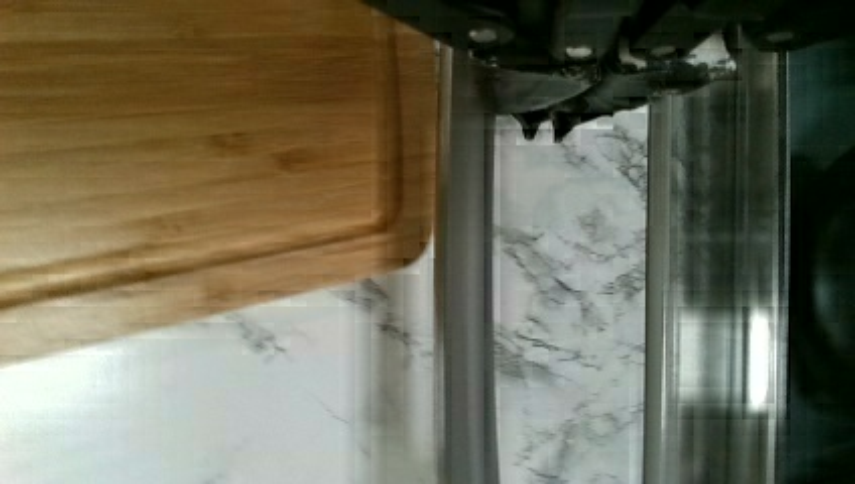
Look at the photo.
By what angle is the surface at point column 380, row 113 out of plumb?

89 deg.

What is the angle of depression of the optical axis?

60 deg.

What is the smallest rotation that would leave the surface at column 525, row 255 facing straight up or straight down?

0 deg.

